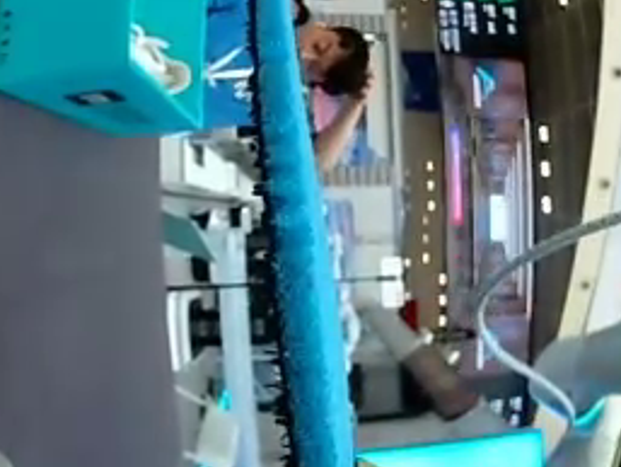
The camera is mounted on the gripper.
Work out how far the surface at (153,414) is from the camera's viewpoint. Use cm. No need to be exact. 84 centimeters
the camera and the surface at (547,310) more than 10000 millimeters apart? Nope
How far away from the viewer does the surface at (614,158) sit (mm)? 5562 millimeters
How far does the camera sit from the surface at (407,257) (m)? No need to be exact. 7.09 meters
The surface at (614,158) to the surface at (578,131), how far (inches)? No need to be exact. 27 inches
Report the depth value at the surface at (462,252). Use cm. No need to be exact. 700 centimeters
